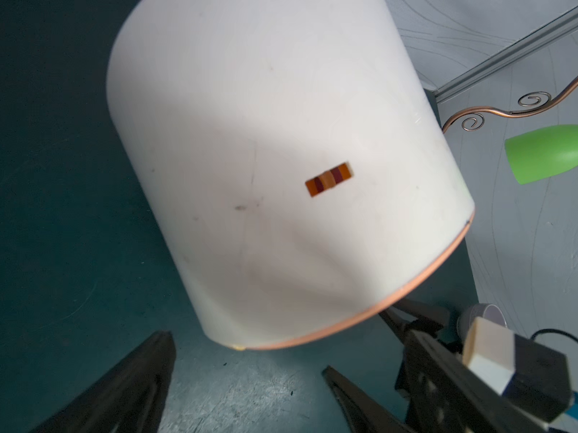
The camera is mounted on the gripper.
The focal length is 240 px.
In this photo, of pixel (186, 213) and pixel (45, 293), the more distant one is pixel (45, 293).
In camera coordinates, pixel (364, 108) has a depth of 11.3 centimetres.
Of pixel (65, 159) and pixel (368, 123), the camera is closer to pixel (368, 123).
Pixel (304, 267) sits 10.8 centimetres from the camera.
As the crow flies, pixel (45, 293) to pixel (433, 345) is 30.8 centimetres.
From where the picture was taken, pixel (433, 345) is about 8.6 centimetres away.
